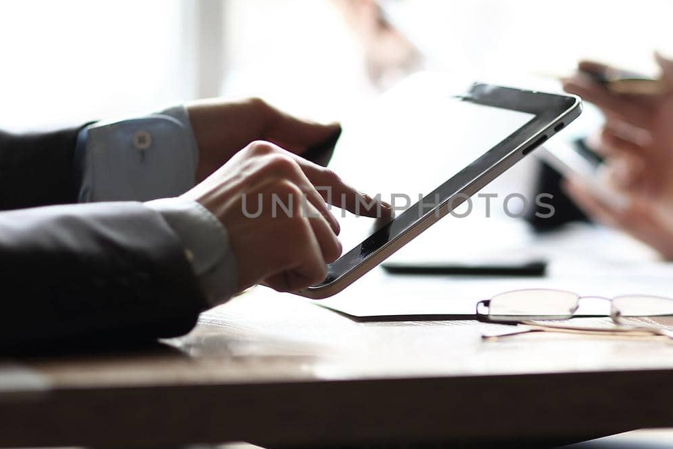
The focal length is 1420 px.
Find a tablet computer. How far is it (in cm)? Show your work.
Position in the image: (468, 124)
Edges: (300, 294), (537, 91)
Span in the image = sqrt((537 - 300)^2 + (294 - 91)^2) = 312 px
True span: about 17.3 cm
Depth = focal length * true span / span in the image = 1420 * 17.3 / 312 = 78.7 cm
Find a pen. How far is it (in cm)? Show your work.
Position in the image: (616, 80)
Edges: (533, 73), (665, 87)
Span in the image = sqrt((665 - 533)^2 + (87 - 73)^2) = 133 px
True span: about 10.6 cm
Depth = focal length * true span / span in the image = 1420 * 10.6 / 133 = 113.2 cm
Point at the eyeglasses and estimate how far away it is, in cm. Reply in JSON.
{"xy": [621, 316], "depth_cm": 75.9}
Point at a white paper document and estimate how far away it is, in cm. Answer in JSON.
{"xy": [474, 290], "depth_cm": 86.2}
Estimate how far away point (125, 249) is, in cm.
65.6
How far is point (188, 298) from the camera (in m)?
0.666
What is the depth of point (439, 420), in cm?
63.0
